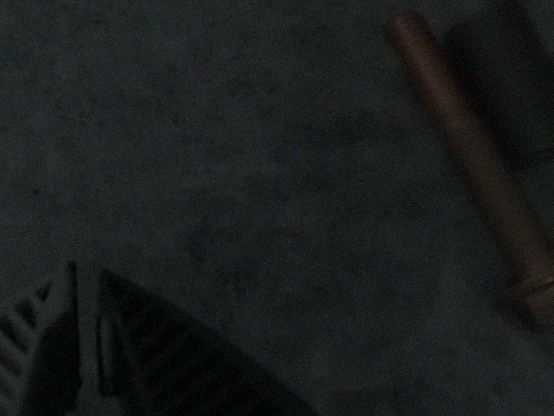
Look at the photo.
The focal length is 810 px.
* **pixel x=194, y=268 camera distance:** 166 millimetres
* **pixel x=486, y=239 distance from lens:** 182 millimetres
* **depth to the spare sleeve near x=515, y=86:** 181 millimetres
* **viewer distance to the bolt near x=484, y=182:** 178 millimetres
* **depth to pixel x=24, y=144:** 168 millimetres
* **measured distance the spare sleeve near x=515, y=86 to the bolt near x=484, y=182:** 22 millimetres
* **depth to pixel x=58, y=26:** 179 millimetres
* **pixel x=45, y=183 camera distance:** 166 millimetres
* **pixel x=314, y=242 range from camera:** 173 millimetres
